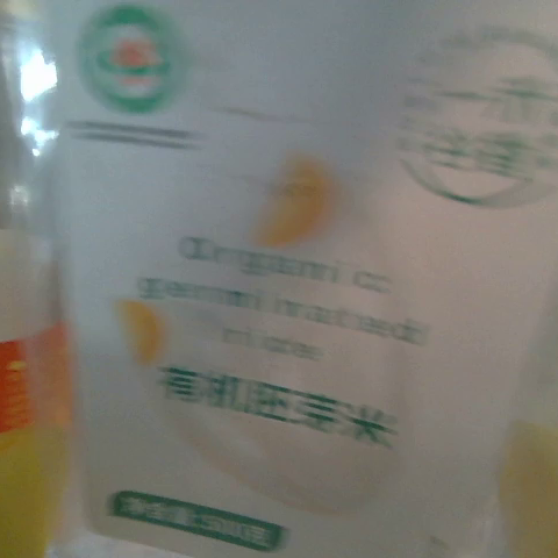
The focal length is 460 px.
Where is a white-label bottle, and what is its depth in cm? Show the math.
Location: (291, 291)
Endpoints: (63, 279), (553, 279)
Size in the image = 553 − 63 = 490 px
Actual size ≈ 12.7 cm
Distance = focal length × actual size / size in the image = 460 × 12.7 / 490 = 11.9 cm
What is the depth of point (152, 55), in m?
0.102
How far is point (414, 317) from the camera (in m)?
0.108
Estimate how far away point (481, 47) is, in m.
0.085
